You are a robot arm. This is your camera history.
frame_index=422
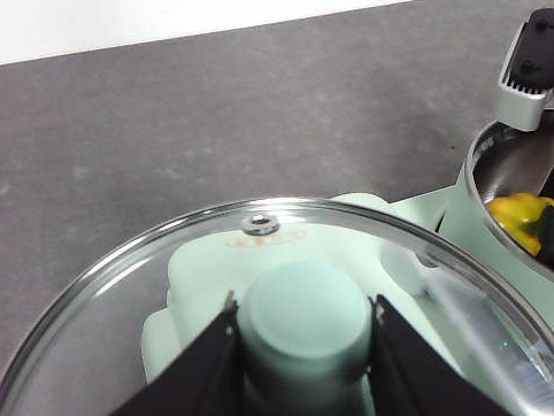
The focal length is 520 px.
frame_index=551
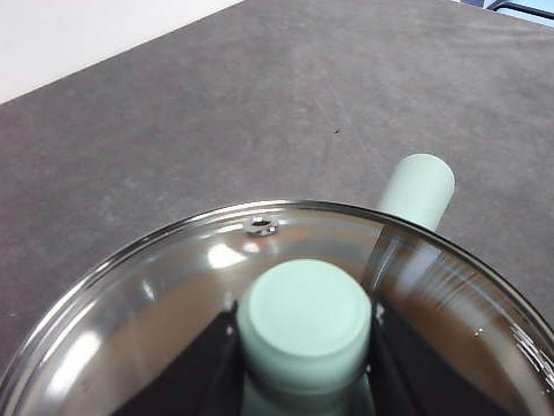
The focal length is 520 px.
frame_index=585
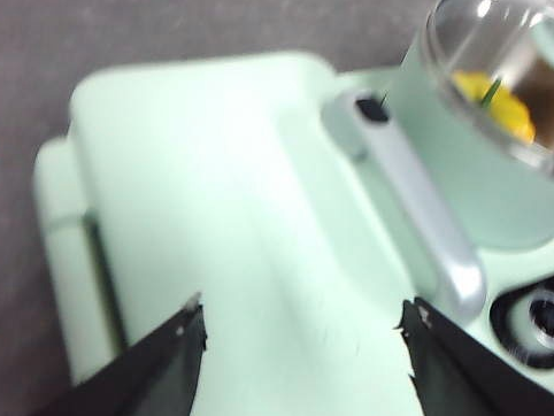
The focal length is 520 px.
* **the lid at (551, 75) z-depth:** 290mm
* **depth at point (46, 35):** 418mm
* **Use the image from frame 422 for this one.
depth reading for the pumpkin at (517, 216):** 338mm
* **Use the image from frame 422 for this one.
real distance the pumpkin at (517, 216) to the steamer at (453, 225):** 41mm
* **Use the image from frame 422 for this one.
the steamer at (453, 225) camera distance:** 348mm
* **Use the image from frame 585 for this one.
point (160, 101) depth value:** 296mm
